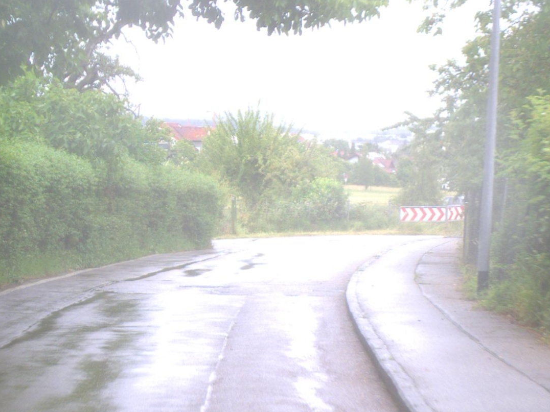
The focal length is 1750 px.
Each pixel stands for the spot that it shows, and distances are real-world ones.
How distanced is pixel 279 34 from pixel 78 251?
9.77 metres

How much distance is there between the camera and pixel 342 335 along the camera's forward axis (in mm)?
17853

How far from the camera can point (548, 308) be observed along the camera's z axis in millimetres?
17244

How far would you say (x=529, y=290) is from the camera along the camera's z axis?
18903mm

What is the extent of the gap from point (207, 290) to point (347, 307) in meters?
3.53

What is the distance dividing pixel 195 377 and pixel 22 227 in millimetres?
11435

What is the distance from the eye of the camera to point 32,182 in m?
25.2

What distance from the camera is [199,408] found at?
1224 centimetres

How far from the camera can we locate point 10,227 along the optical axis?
24.6 metres

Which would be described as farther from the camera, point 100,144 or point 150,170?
point 150,170

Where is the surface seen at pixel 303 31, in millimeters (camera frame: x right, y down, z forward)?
(313, -1912, 19325)

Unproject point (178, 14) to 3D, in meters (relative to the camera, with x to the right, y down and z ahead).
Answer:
(-1.12, -2.21, 20.30)

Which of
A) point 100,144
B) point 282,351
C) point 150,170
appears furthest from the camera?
point 150,170

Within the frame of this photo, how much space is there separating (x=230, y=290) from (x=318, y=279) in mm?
3351

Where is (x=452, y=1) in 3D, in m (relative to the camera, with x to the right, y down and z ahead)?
(3.14, -3.60, 31.16)

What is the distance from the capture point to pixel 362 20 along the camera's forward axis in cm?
1890

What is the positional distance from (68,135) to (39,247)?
462 centimetres

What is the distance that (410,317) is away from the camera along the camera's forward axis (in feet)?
61.1

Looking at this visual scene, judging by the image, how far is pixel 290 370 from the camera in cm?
1459

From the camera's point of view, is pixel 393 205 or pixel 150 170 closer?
pixel 150 170

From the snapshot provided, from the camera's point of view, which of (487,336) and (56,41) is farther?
(56,41)

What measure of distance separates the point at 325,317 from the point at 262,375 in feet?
19.2

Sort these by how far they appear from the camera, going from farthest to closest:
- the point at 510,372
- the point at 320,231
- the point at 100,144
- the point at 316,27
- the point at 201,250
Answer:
the point at 320,231 → the point at 201,250 → the point at 100,144 → the point at 316,27 → the point at 510,372
